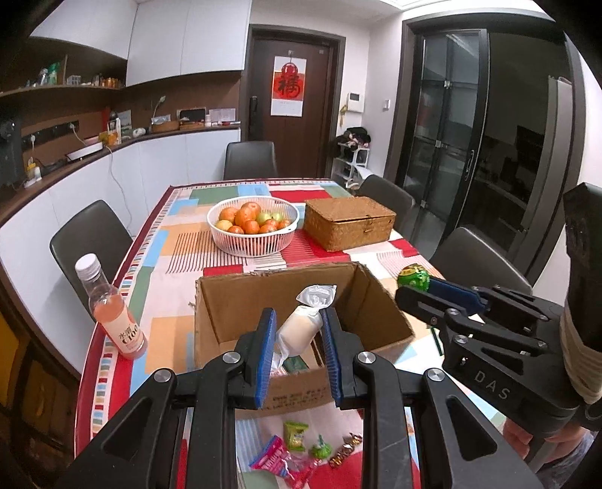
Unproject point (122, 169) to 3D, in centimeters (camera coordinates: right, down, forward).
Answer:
(-123.9, -60.6, 119.8)

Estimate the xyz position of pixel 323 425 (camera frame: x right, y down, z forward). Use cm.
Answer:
(3.5, 24.0, 26.2)

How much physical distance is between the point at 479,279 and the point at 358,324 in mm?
498

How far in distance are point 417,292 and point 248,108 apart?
235.9cm

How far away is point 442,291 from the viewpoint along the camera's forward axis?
14.2 cm

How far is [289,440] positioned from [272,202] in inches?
25.68

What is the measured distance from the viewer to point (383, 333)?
0.948ft

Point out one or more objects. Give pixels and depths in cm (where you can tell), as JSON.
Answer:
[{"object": "closed woven box", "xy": [348, 222], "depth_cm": 59.4}, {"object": "round green sweet", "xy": [320, 448], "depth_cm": 21.5}, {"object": "open cardboard box", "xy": [218, 301], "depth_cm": 30.3}, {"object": "white wrapped candy", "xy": [301, 327], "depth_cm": 11.4}, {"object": "pink packet", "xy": [277, 457]}, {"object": "small green packet", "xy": [295, 435], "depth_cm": 23.8}]

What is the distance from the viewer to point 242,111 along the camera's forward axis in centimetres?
178.1

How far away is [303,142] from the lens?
2.307 meters

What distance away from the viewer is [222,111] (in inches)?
67.03

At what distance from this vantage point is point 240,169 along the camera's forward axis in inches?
61.88

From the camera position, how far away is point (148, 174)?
160.1 centimetres

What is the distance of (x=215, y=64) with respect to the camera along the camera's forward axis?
1.250 m

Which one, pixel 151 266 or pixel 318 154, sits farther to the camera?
pixel 318 154

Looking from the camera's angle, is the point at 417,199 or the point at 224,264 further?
the point at 417,199

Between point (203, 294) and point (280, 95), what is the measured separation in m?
2.360

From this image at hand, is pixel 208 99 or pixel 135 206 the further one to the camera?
pixel 208 99
